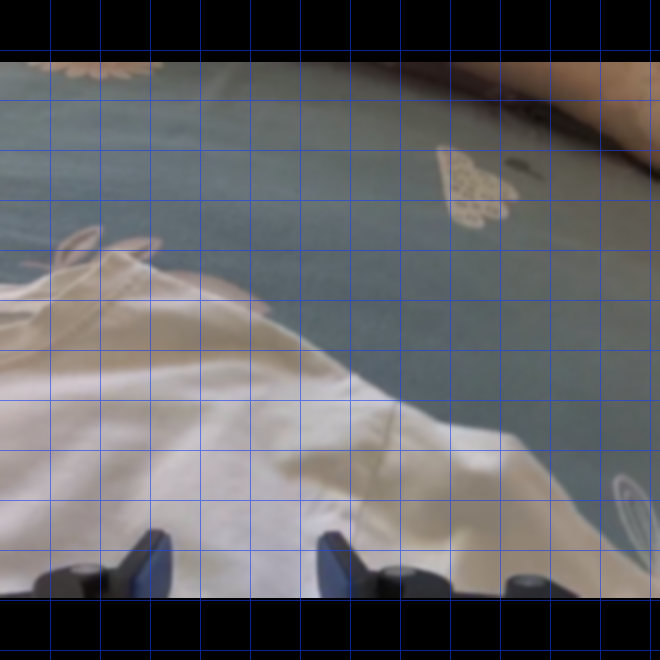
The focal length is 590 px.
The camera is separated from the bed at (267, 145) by 42.4 cm.
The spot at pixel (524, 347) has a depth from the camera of 31.2 cm.
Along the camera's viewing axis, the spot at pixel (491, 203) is 43.7 cm out.
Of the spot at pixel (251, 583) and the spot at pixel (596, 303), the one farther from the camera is the spot at pixel (596, 303).
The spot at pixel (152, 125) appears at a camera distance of 41.6 cm.
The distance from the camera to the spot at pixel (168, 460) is 20.4 cm.
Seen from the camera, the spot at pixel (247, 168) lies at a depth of 38.6 cm.
